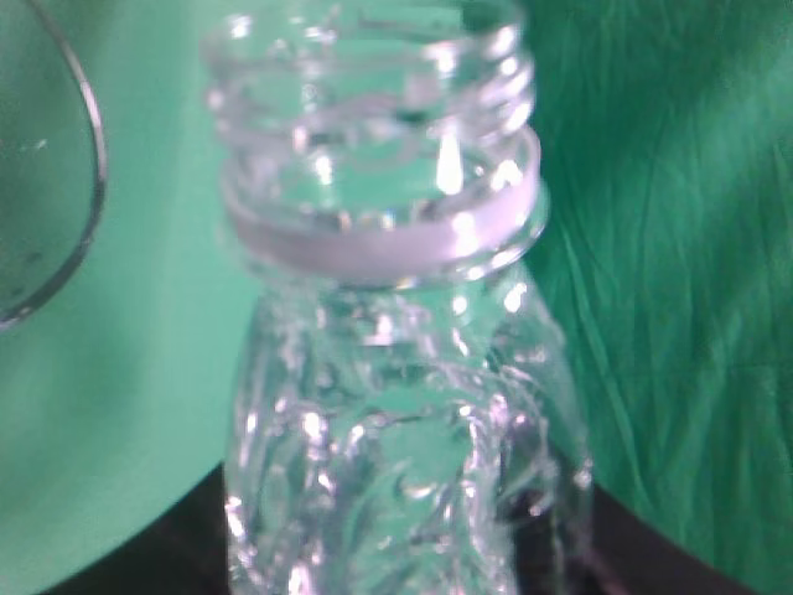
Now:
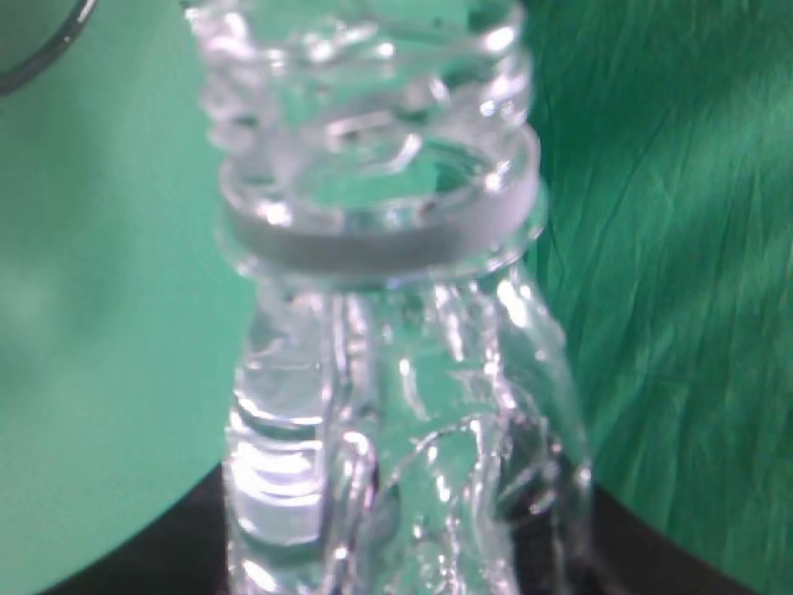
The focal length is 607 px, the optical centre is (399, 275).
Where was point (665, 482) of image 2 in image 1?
[779, 470]
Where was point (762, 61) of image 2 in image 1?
[744, 36]
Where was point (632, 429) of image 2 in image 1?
[729, 424]
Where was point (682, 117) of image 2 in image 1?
[682, 110]
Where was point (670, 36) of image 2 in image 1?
[649, 41]
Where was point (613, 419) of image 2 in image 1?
[707, 419]
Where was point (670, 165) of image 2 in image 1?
[686, 158]
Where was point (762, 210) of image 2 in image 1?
[790, 174]
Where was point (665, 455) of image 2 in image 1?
[771, 442]
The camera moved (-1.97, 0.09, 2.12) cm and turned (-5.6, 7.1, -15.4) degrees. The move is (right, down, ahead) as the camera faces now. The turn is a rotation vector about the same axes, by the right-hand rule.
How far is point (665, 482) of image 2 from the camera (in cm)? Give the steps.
In image 1: (779, 470)
Lens distortion: small
Without the rotation = (779, 470) rotated by (5.6, -7.1, 15.4) degrees = (622, 473)
Disparity in x = 622 - 665 = -43 px
Pixels from centre = 622 - 399 = 223 px
Depth = (focal length × move right - pixels from centre × move ahead) / disparity = (607 × (-1.97) - 223 × 2.12) / (-43) = (-1195.79 - 472.76) / (-43) = -1668.55 / (-43) = 38.8 cm
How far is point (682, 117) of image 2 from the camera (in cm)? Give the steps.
In image 1: (682, 110)
Lens distortion: small
Without the rotation = (682, 110) rotated by (5.6, -7.1, 15.4) degrees = (641, 126)
Disparity in x = 641 - 682 = -41 px
Pixels from centre = 641 - 399 = 242 px
Depth = (focal length × move right - pixels from centre × move ahead) / disparity = (607 × (-1.97) - 242 × 2.12) / (-41) = (-1195.79 - 513.04) / (-41) = -1708.83 / (-41) = 41.7 cm
